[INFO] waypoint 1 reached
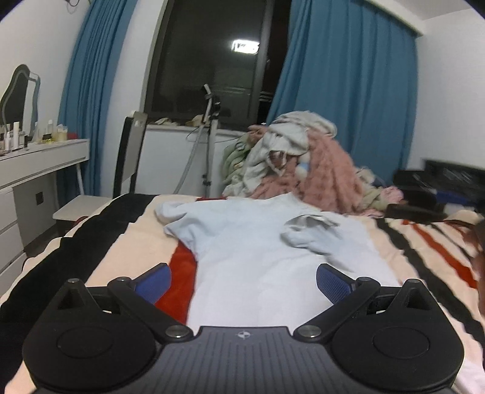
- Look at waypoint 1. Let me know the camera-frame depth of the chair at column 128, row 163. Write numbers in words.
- three feet
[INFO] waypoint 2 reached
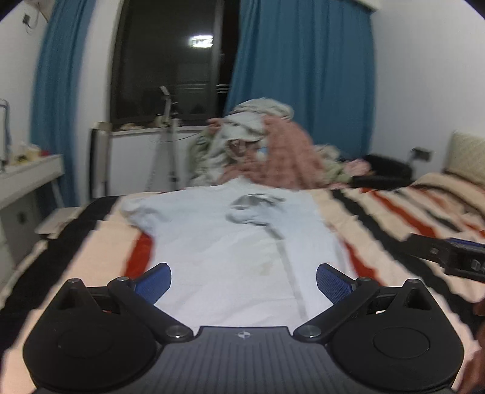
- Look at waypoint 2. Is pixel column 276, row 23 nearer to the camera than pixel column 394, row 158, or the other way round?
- pixel column 276, row 23
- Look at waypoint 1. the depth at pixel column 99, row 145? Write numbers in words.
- five feet
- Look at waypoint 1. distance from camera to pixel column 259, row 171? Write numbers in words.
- four feet
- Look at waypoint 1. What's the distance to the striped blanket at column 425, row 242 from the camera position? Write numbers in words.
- two feet
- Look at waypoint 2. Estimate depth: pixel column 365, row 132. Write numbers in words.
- six feet
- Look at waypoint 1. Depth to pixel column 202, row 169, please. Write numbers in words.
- five feet
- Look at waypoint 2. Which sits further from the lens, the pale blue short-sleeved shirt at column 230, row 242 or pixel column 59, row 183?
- pixel column 59, row 183
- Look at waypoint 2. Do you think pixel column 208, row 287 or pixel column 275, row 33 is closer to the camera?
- pixel column 208, row 287
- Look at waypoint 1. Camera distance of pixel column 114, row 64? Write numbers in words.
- four feet
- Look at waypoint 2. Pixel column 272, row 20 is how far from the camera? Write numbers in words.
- four feet
